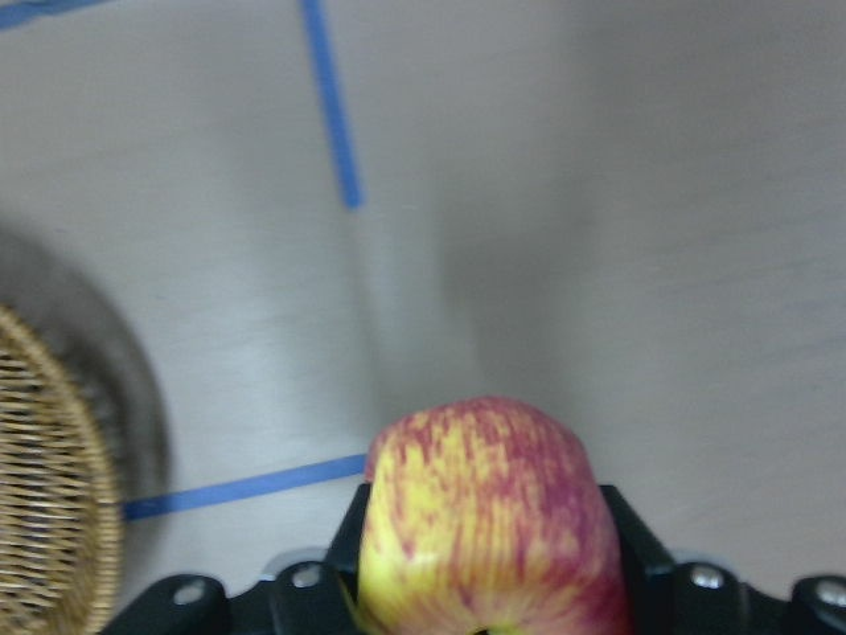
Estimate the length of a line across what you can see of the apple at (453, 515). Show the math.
Physical size ≈ 4.7 cm
Edges: (366, 515), (610, 515)
Size in pixels = 610 - 366 = 244 px
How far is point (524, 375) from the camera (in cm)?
29.7
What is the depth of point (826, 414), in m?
0.298
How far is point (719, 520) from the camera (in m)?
0.310
